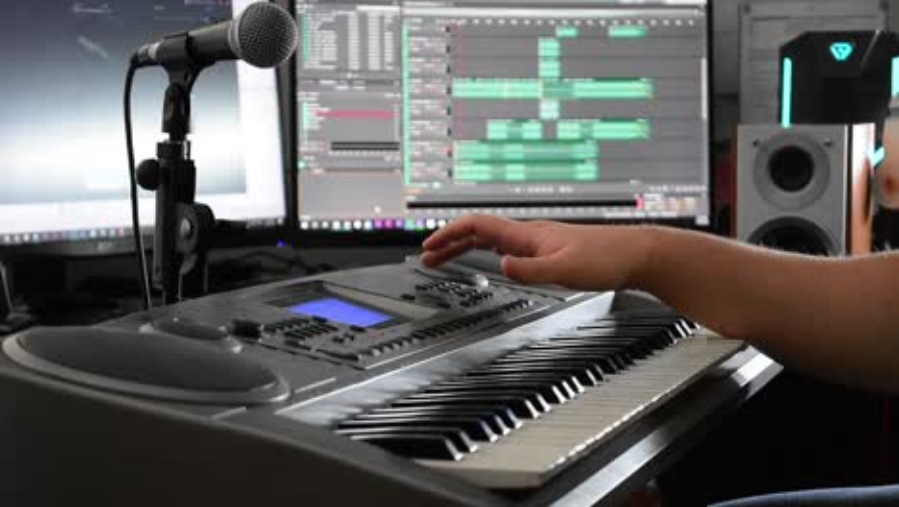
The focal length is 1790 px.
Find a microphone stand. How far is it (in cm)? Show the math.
Location: (177, 193)
Opposite edges: (175, 35), (179, 300)
Apparent span = √((179 − 175)² + (300 − 35)²) = 265 px
Actual span ≈ 23.4 cm
Distance from the camera = focal length × actual span ÷ apparent span = 1790 × 23.4 ÷ 265 = 158.1 cm
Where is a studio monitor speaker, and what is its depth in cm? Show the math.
Location: (805, 187)
Opposite edges: (738, 164), (871, 214)
Apparent span = √((871 − 738)² + (214 − 164)²) = 142 px
Actual span ≈ 17.4 cm
Distance from the camera = focal length × actual span ÷ apparent span = 1790 × 17.4 ÷ 142 = 219.3 cm
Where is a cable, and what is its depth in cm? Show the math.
Location: (135, 193)
Opposite edges: (131, 62), (145, 308)
Apparent span = √((145 − 131)² + (308 − 62)²) = 246 px
Actual span ≈ 23.3 cm
Distance from the camera = focal length × actual span ÷ apparent span = 1790 × 23.3 ÷ 246 = 169.5 cm
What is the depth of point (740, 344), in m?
1.590
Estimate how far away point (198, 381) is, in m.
1.248
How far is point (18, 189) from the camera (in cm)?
192.8
